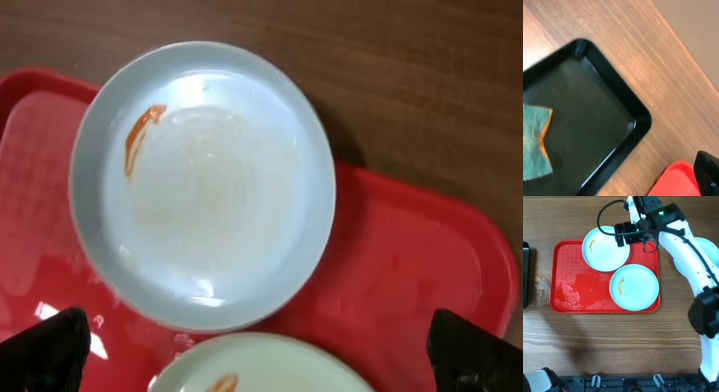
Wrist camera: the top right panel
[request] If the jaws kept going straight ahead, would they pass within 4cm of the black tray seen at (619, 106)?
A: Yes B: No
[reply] B
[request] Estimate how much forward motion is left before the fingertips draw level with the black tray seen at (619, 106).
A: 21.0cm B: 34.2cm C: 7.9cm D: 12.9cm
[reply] A
